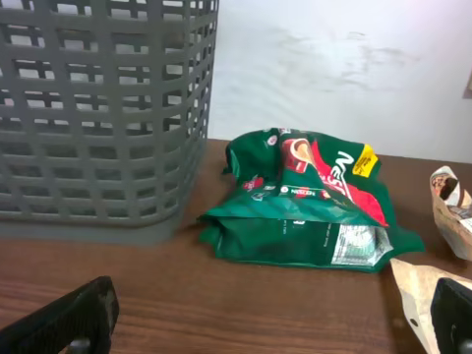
Give me the side offset to the basket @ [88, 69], measured from the fingertips. I need it in cm. Return JSON. Use signs: + is right.
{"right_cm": -14.1}

Is the green bag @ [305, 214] leftwards compared to the claw? Return JSON.
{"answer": false}

Give the vertical distance between the gripper's pointing direction and the basket in the hand-mounted camera view. I need it in cm. Return JSON. Use signs: + is down.
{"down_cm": -4.5}

distance camera the basket
I need it in cm. Return JSON.
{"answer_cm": 23.7}

